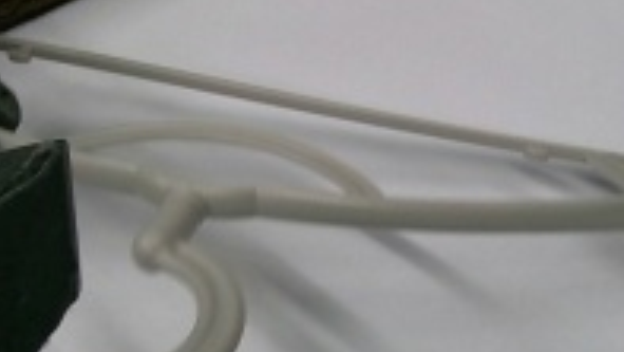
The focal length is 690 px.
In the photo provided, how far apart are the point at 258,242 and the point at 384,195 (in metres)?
0.058

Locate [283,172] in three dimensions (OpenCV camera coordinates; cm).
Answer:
(-1.3, -0.2, 32.0)

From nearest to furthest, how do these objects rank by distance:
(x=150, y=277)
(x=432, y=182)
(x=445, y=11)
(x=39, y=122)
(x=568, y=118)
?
(x=150, y=277)
(x=432, y=182)
(x=568, y=118)
(x=39, y=122)
(x=445, y=11)

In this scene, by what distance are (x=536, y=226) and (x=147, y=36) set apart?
0.872 feet

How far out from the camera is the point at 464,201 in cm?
28.6

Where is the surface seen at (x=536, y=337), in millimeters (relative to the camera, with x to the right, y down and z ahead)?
(79, 56, 243)

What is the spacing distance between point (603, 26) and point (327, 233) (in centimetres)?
21.3

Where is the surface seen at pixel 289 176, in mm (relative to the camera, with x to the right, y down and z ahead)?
(-10, 0, 317)

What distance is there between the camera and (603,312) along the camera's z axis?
0.811ft

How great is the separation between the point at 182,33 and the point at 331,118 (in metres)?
0.133

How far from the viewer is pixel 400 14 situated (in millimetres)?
413

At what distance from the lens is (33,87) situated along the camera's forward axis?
39.4cm

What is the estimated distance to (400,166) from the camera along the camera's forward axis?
31.4cm

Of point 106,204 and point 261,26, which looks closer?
point 106,204

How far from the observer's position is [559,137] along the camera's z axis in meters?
0.317

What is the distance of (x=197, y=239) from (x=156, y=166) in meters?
0.055

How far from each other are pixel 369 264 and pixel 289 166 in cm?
6.9

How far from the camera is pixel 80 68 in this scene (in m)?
0.405

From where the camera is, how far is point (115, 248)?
296mm

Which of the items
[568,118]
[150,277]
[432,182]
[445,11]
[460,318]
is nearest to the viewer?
[460,318]

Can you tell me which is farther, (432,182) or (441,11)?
(441,11)

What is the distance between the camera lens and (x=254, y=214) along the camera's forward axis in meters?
0.290

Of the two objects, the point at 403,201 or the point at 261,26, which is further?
the point at 261,26
